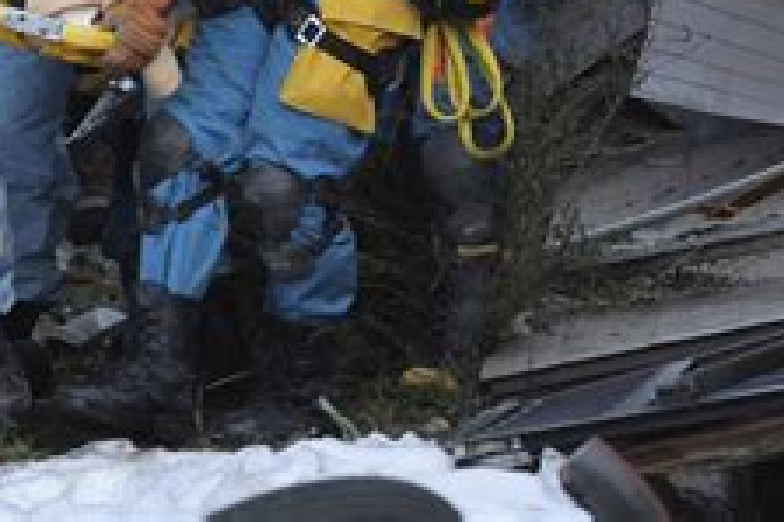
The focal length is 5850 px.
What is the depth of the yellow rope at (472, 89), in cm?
1380.7
